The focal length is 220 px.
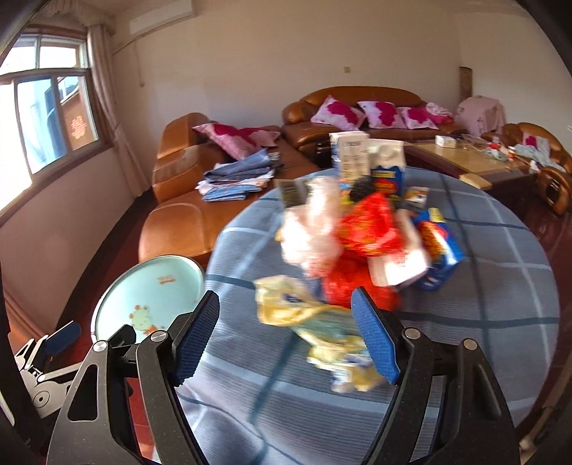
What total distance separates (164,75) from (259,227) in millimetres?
2757

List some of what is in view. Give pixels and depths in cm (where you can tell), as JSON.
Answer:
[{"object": "blue snack packet", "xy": [439, 246], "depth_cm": 18.3}, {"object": "clear plastic bag", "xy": [311, 229]}, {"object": "orange leather sofa", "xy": [186, 211], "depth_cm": 98.3}, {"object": "crumpled yellow wrapper", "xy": [304, 315], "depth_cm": 16.9}]

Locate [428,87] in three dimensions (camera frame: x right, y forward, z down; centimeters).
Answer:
(227.2, 228.9, -229.6)

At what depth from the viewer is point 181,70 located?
6.086ft

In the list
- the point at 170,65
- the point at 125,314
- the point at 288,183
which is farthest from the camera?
the point at 170,65

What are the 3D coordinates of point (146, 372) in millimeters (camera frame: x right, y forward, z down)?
(-45, 52, 46)

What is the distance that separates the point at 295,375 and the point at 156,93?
2952mm

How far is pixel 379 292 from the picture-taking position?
0.612 ft

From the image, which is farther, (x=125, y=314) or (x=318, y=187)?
(x=125, y=314)

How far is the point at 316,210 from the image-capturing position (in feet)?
0.670

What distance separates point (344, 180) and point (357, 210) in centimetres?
16.1

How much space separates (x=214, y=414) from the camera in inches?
7.67

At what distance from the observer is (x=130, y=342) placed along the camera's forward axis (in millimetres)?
132

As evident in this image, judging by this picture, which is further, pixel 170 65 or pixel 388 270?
pixel 170 65

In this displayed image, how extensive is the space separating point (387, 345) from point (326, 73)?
3.004 metres

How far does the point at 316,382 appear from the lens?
0.502 ft

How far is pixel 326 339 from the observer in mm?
162

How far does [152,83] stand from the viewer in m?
1.837
